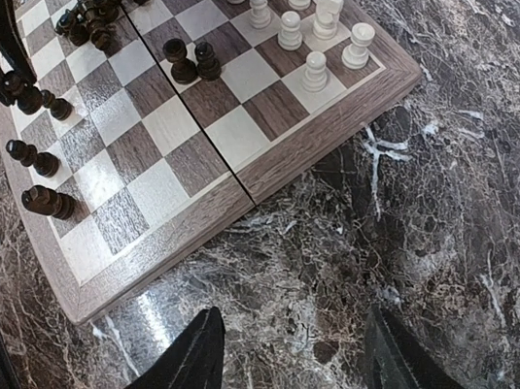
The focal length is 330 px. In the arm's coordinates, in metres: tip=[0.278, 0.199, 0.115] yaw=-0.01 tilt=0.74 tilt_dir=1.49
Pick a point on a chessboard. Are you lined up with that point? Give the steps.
Chessboard: pixel (167, 160)
Going straight down, the gripper lands at: (284, 291)
Error right in the picture ≈ -0.070 m
Error up in the picture ≈ 0.075 m
Picture right, in the arm's axes = (cos(yaw), sin(yaw)) = (cos(-0.01), sin(-0.01)) = (1.000, -0.010)
Picture up, in the arm's axes = (-sin(yaw), cos(yaw)) = (0.010, 1.000)
Move = error right × picture right + error up × picture up = -0.070 × (1.000, -0.010) + 0.075 × (0.010, 1.000) = (-0.069, 0.076) m
Goal = tip + move = (0.278, 0.199) + (-0.069, 0.076) = (0.209, 0.275) m
Distance to move = √((-0.069)² + 0.076²) = 0.103 m
Lined up (within 0.02 m)? 0.103 ≥ 0.02, so no
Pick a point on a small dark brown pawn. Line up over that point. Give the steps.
Small dark brown pawn: pixel (184, 74)
Going straight down, the gripper lands at: (284, 291)
Error right in the picture ≈ -0.063 m
Error up in the picture ≈ 0.128 m
Picture right, in the arm's axes = (cos(yaw), sin(yaw)) = (cos(-0.01), sin(-0.01)) = (1.000, -0.010)
Picture up, in the arm's axes = (-sin(yaw), cos(yaw)) = (0.010, 1.000)
Move = error right × picture right + error up × picture up = -0.063 × (1.000, -0.010) + 0.128 × (0.010, 1.000) = (-0.062, 0.129) m
Goal = tip + move = (0.278, 0.199) + (-0.062, 0.129) = (0.216, 0.328) m
Distance to move = √((-0.062)² + 0.129²) = 0.143 m
Lined up before moving (within 0.02 m)? 0.143 ≥ 0.02, so no
